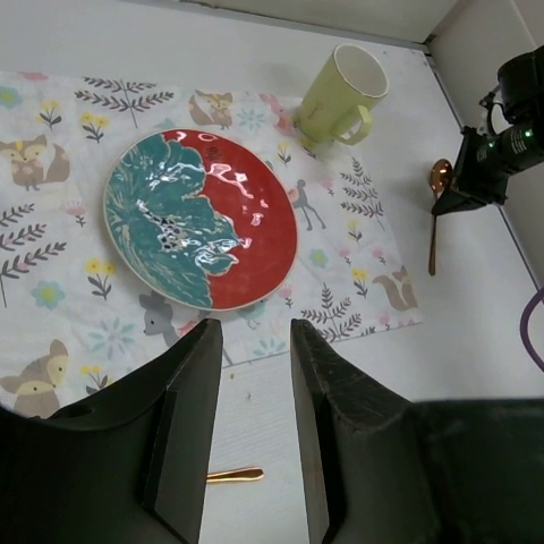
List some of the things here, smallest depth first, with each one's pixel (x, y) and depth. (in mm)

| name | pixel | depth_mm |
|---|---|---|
| red and teal plate | [196, 215] | 483 |
| light green mug | [338, 104] | 546 |

